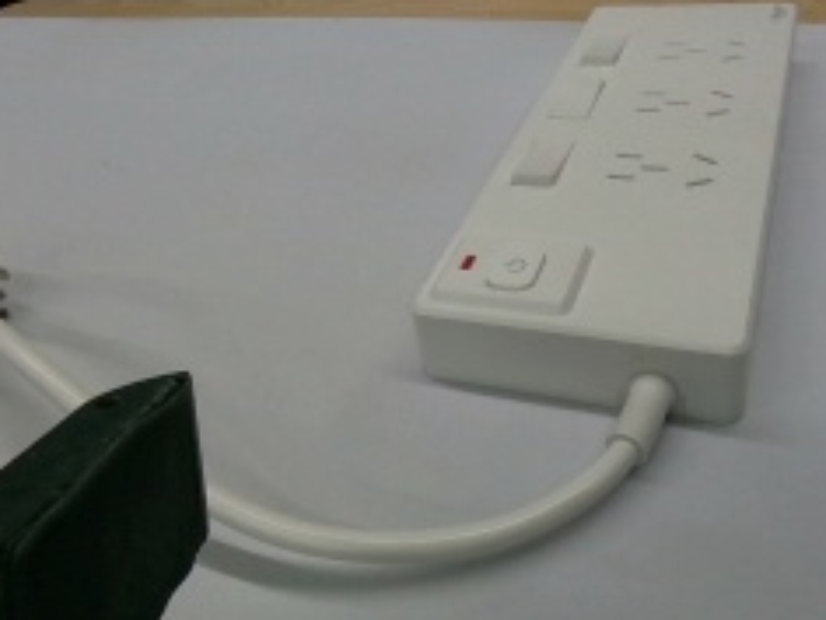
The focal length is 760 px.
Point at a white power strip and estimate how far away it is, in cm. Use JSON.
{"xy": [589, 292], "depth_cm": 19.5}
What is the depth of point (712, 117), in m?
0.252
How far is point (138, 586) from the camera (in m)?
0.076
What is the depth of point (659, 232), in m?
0.210
